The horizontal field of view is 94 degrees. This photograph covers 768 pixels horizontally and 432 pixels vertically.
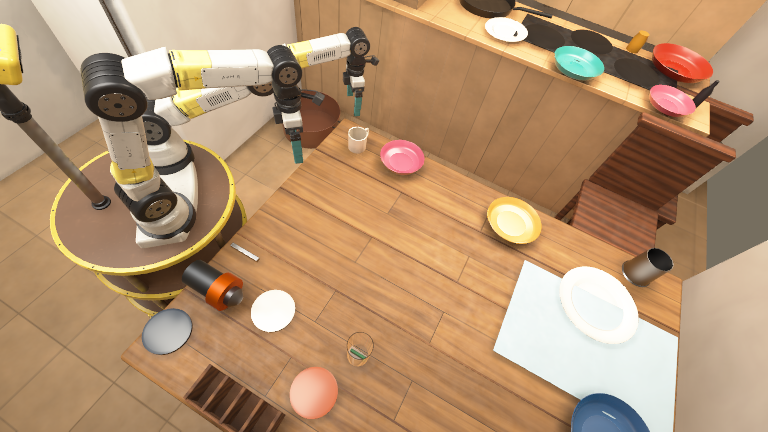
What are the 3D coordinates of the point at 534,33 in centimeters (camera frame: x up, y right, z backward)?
(101.9, 84.0, -201.7)

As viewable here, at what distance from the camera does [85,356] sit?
5.815 feet

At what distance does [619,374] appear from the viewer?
123.0 centimetres

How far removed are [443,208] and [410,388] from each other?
0.722 metres

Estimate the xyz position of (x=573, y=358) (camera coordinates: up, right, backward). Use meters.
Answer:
(-0.490, 0.652, -1.242)

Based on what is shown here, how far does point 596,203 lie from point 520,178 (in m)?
0.570

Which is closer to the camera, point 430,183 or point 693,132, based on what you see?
point 430,183

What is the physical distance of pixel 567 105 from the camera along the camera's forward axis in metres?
2.002

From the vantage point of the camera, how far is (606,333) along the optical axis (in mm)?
1301

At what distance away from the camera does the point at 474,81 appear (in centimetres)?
216.9

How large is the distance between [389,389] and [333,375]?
7.14 inches

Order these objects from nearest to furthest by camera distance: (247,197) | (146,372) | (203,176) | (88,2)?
1. (146,372)
2. (203,176)
3. (88,2)
4. (247,197)

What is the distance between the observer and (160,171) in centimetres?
126.0

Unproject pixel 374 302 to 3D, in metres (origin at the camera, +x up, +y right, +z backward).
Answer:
(-0.307, -0.034, -1.281)

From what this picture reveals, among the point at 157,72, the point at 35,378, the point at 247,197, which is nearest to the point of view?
the point at 157,72

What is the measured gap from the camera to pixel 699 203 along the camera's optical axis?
2.823 meters

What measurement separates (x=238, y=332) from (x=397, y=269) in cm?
58.4

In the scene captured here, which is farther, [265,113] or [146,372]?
[265,113]

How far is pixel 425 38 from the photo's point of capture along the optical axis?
212.3cm

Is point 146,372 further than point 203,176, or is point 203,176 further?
point 203,176

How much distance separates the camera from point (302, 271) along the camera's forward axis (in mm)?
1309

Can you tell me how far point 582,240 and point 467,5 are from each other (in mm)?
1477

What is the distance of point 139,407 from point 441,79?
2379 mm
